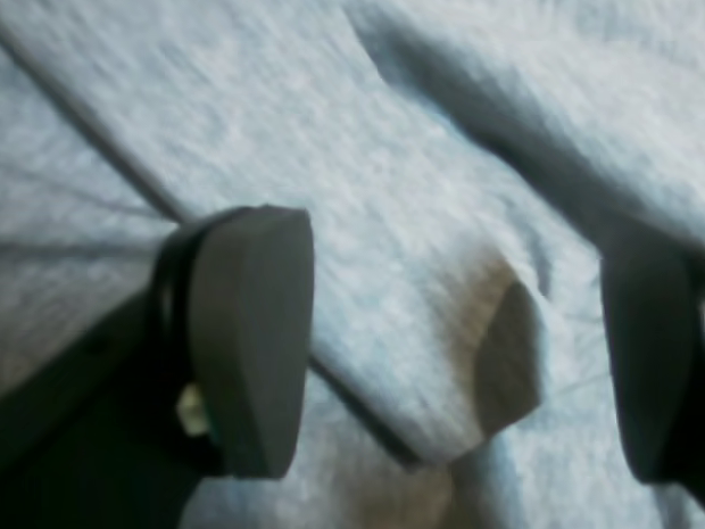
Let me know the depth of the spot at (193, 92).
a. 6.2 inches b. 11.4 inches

a

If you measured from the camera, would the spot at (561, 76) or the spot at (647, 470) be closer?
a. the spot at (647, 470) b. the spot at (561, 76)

a

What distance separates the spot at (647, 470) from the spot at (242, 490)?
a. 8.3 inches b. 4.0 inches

b

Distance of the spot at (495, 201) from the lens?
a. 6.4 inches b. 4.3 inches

a

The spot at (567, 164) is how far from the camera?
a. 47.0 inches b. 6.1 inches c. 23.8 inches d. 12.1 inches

b

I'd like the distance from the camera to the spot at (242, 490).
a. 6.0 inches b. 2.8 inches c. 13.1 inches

a

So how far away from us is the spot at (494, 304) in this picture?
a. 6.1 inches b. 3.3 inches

a

